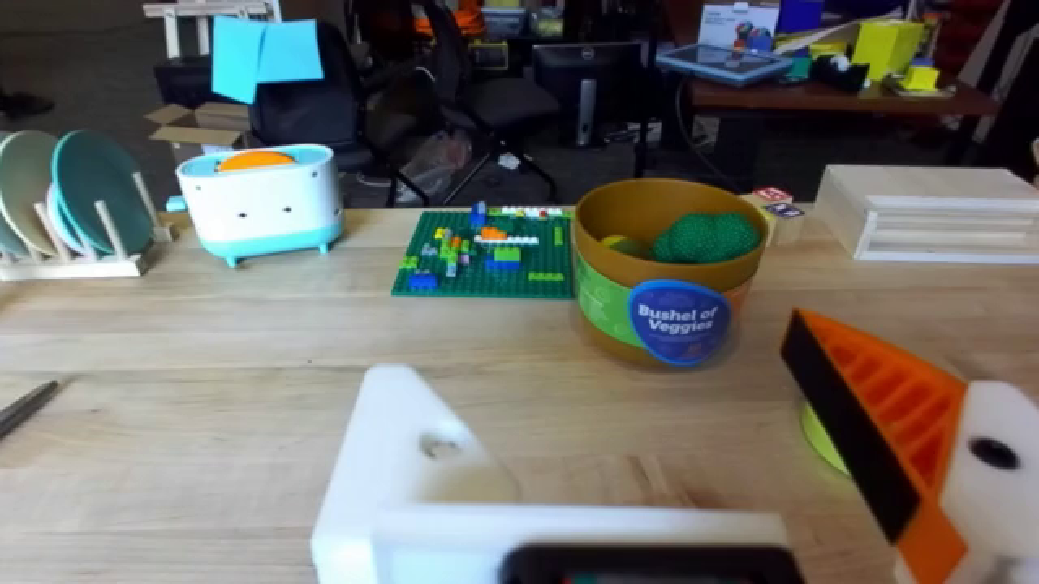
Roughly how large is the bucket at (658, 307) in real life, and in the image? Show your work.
Physical span: about 12.2 cm
Opposite edges: (575, 258), (748, 287)
Span in pixels = sqrt((748 - 575)^2 + (287 - 258)^2) = 175 px
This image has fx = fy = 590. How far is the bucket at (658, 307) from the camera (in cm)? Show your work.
Depth = focal length * physical span / span in pixels = 590 * 12.2 / 175 = 41.1 cm
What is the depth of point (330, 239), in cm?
60.1
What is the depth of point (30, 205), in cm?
50.9
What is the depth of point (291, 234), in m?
0.577
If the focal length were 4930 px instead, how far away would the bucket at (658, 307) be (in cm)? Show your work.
Depth = focal length * physical span / span in pixels = 4930 * 12.2 / 175 = 343.7 cm
